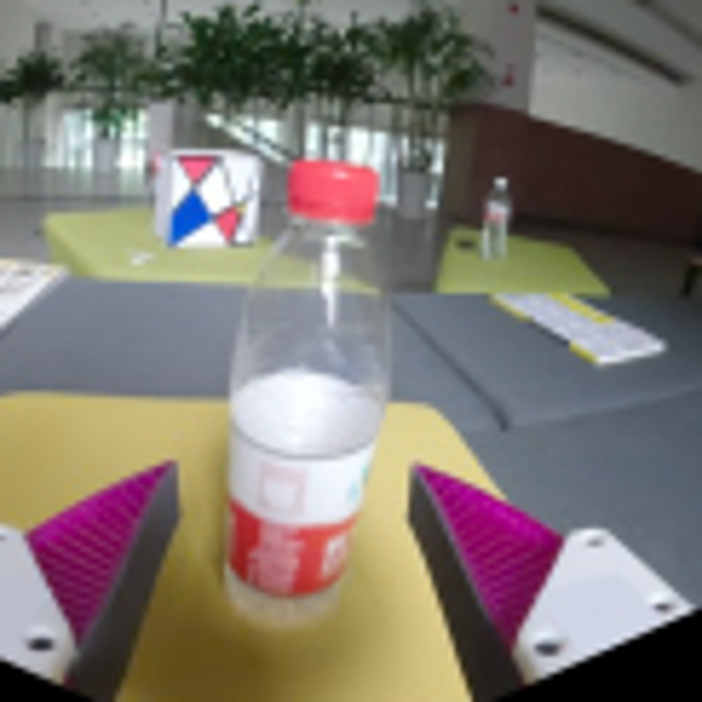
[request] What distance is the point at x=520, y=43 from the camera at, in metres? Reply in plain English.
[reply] In this image, the depth of the point at x=520, y=43 is roughly 4.138 metres.
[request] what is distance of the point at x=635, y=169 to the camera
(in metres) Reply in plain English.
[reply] The camera sees the point at x=635, y=169 at a depth of 5.293 metres.
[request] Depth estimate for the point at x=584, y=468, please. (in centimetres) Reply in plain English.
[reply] The depth of the point at x=584, y=468 is 48.6 centimetres.
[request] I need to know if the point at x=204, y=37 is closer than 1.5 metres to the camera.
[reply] No
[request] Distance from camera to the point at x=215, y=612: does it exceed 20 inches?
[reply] No
